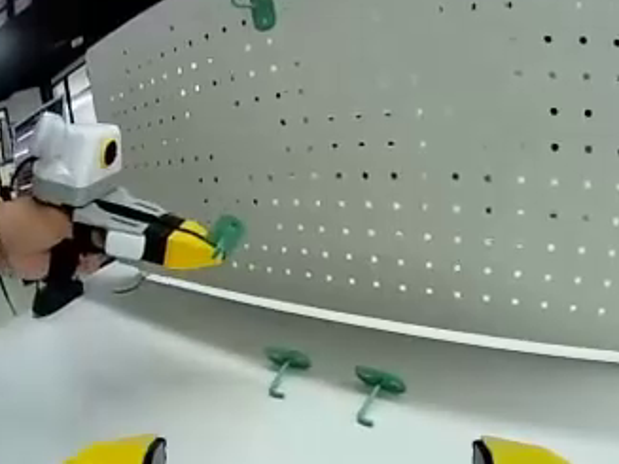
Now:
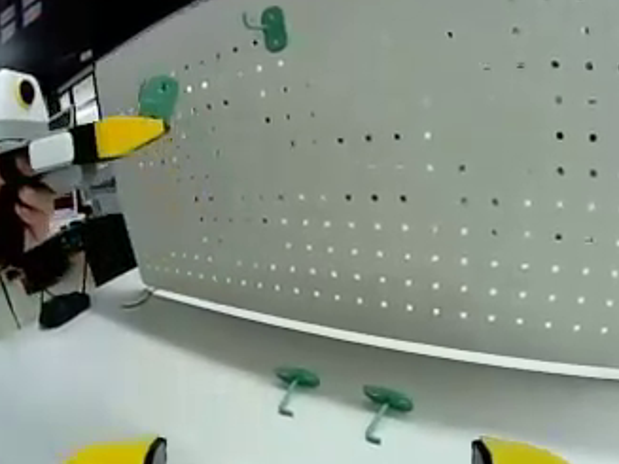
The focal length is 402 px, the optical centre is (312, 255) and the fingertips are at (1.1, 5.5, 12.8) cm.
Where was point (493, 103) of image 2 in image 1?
[485, 78]
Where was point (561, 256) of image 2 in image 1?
[556, 235]
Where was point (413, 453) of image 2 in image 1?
[405, 436]
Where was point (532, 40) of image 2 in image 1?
[525, 15]
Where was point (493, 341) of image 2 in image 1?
[487, 322]
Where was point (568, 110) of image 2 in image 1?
[562, 86]
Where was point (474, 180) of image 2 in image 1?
[466, 157]
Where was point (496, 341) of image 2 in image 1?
[491, 322]
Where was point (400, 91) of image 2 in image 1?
[390, 66]
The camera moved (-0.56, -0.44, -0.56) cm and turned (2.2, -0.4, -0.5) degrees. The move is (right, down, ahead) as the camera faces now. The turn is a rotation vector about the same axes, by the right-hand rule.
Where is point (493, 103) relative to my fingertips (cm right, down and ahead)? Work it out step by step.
Same point in image 1: (485, 78)
Lens distortion: too large to triangulate
Depth ≈ 25.7 cm
Right of the camera ≈ 13.2 cm
Down from the camera ≈ -11.1 cm
From the fingertips = (right, down, depth) − fingertips = (13.2, -11.1, 25.7) − (1.1, 5.5, 12.8) = (12.1, -16.6, 12.9) cm
Would closing now pinch that exact spot? no
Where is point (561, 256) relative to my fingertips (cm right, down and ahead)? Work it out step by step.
Same point in image 1: (556, 235)
Lens distortion: too large to triangulate
Depth ≈ 26.9 cm
Right of the camera ≈ 19.4 cm
Down from the camera ≈ 0.1 cm
From the fingertips = (right, down, depth) − fingertips = (19.4, 0.1, 26.9) − (1.1, 5.5, 12.8) = (18.3, -5.4, 14.1) cm
Would closing now pinch that exact spot? no
